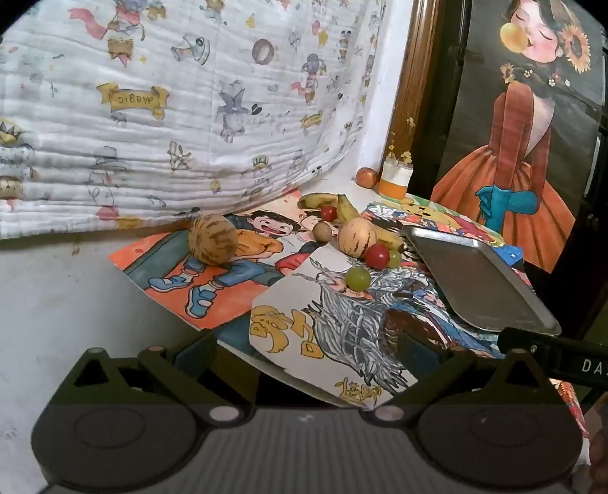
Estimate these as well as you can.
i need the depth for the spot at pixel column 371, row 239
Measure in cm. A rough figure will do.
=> 35 cm
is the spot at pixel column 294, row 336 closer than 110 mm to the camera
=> no
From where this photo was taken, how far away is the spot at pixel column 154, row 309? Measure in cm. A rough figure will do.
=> 21 cm
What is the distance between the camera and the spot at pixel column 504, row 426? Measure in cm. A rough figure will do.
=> 4 cm
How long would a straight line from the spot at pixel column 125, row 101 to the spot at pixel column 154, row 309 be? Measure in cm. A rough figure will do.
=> 18 cm
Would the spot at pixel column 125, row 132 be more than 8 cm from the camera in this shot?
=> yes
